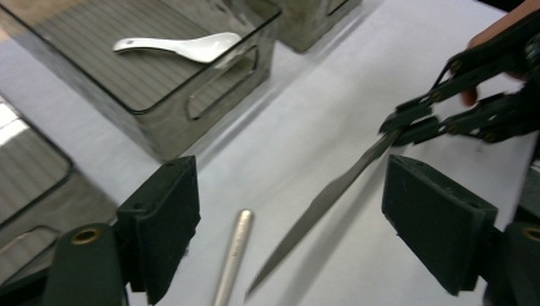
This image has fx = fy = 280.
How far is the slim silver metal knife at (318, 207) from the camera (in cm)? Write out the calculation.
Actual span ~ 15.0 cm
Endpoints: (257, 273), (387, 134)
Apparent span = sqrt((387 - 257)**2 + (273 - 134)**2) = 190 px
Depth = focal length * actual span / apparent span = 280 * 15.0 / 190 = 22.1 cm
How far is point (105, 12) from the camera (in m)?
0.322
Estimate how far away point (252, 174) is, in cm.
24.3
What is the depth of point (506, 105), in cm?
17.5
